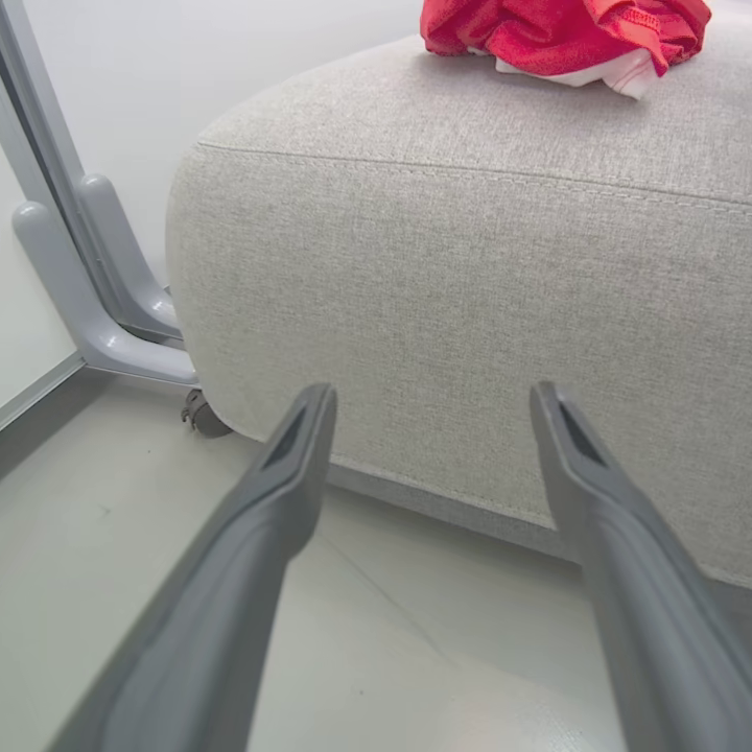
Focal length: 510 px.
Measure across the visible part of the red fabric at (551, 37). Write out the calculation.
True size ≈ 16.4 cm
Opposite edges: (423, 37), (702, 37)
Size in pixels = 702 - 423 = 279 px
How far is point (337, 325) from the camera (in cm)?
30.1
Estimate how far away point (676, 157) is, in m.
0.232
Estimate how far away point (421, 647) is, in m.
0.393
